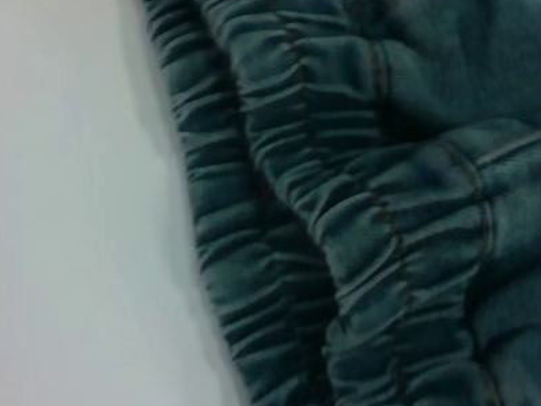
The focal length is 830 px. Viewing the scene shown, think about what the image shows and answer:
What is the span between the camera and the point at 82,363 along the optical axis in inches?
7.51

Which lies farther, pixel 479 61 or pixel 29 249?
pixel 479 61

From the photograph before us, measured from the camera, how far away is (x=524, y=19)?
0.24 metres

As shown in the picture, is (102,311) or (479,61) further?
(479,61)

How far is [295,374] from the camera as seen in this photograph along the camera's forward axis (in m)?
0.20

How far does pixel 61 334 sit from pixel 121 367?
16 millimetres

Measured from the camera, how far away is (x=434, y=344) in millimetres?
203

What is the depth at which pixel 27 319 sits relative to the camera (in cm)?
19.0

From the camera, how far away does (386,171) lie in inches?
8.09

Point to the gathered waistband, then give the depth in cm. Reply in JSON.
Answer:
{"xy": [341, 234], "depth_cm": 19.9}

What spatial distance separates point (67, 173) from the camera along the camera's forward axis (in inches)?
8.05

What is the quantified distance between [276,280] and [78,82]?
2.86 inches

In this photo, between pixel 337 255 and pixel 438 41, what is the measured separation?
0.236 feet

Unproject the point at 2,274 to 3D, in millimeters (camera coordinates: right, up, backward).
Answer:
(-63, -17, -191)

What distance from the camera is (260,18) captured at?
0.703 ft

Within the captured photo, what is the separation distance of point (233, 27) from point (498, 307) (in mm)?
98

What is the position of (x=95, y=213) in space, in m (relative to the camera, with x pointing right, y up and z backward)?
(-0.043, -0.003, -0.203)
